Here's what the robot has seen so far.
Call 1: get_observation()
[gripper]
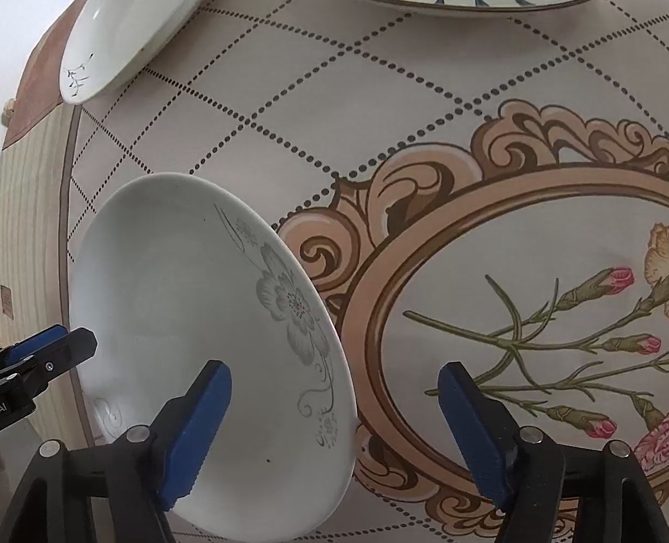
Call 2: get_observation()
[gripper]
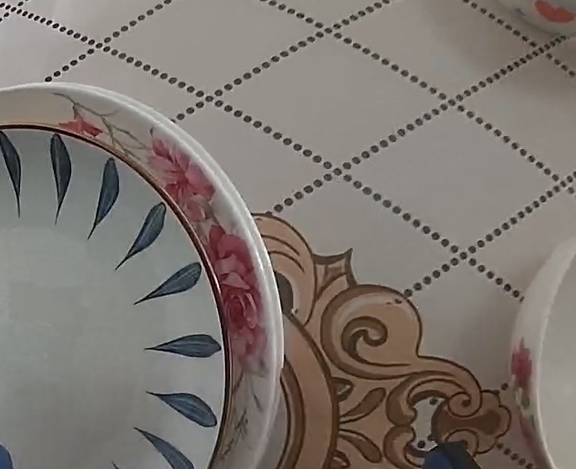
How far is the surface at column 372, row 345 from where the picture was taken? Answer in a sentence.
The surface at column 372, row 345 sits about 20.2 cm away.
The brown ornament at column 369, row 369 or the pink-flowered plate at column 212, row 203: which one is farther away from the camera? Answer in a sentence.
The brown ornament, it's more distant.
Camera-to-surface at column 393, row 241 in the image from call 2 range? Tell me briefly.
Roughly 20.8 cm from the viewpoint.
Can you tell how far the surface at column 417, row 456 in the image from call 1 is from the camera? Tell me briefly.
About 13.7 cm.
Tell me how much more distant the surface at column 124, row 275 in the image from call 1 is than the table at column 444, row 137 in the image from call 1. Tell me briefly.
5.2 cm.
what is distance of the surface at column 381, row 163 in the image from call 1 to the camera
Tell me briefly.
Around 13.5 cm.
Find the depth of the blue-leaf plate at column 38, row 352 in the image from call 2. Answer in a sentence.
The camera is 18.1 cm from the blue-leaf plate at column 38, row 352 in the image from call 2.
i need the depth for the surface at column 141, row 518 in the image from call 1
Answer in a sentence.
It's about 4.5 cm away.
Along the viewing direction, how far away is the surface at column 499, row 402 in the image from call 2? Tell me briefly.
Depth: 19.8 cm.
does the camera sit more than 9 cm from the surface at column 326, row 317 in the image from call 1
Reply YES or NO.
YES
